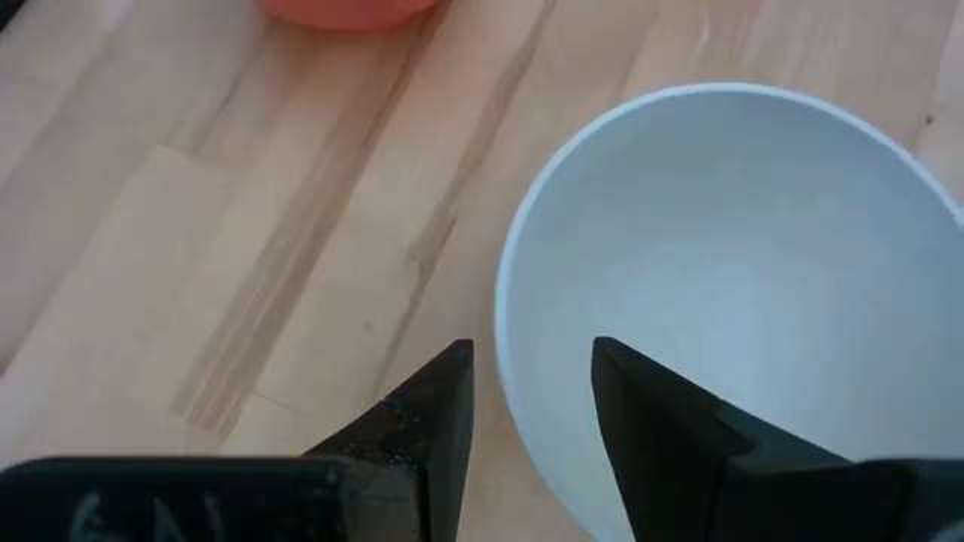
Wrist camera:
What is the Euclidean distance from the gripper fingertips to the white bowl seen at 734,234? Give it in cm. 12.4 centimetres
